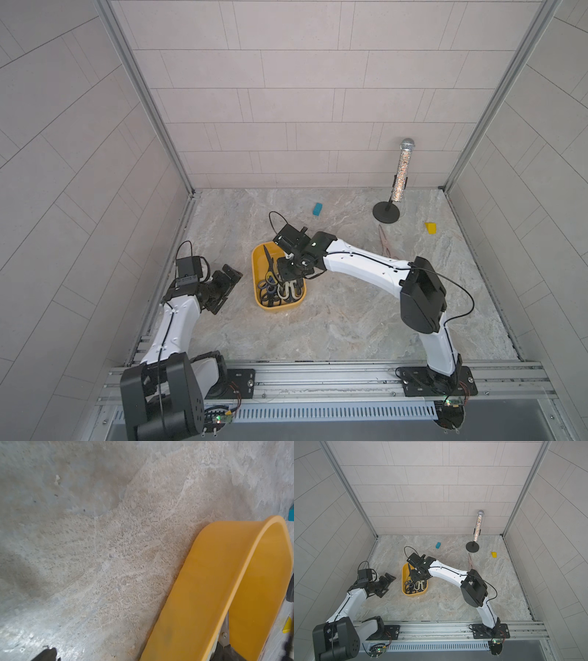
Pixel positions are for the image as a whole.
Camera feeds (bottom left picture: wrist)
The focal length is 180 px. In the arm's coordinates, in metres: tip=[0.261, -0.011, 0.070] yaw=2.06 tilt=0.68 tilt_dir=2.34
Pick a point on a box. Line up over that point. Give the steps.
Box: at (195, 594)
Spot straight below the gripper: (97, 605)
Offset right in the image ≈ 0.077 m
Offset up in the image ≈ -0.004 m
Image right, in the arm's axes = (cos(yaw), sin(yaw)) = (cos(2.06), sin(2.06)) = (-0.470, 0.883)
Image up, in the arm's axes = (-sin(yaw), cos(yaw)) = (-0.883, -0.470)
Move = offset right × image right + offset up × image up = 0.077 × (-0.470, 0.883) + (-0.004) × (-0.883, -0.470) = (-0.033, 0.070) m
Goal = tip + move = (0.261, -0.011) + (-0.033, 0.070) = (0.228, 0.059) m
Distance to move = √((-0.033)² + 0.070²) = 0.077 m
Already lined up (within 0.02 m)? 0.077 ≥ 0.02, so no
